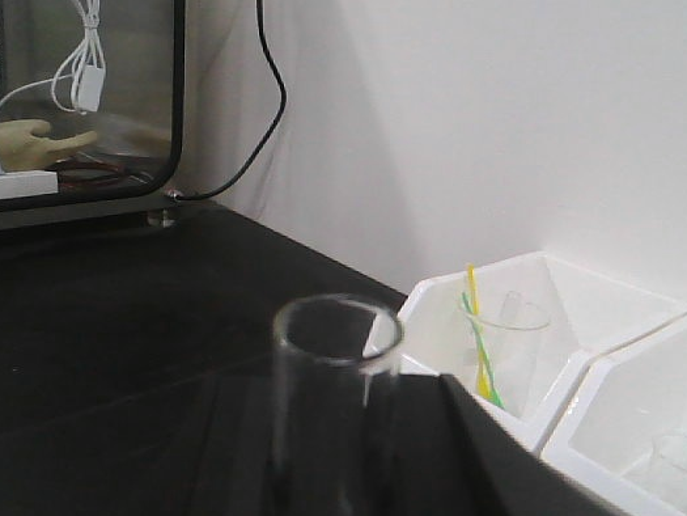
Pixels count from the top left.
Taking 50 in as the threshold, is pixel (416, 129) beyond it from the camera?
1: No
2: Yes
1
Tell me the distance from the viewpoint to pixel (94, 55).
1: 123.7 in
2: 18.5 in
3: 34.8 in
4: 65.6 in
3
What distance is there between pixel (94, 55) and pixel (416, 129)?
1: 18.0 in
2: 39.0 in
1
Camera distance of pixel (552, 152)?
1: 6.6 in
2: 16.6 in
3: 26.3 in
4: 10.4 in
3
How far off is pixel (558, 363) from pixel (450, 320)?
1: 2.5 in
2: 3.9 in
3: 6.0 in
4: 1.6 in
3
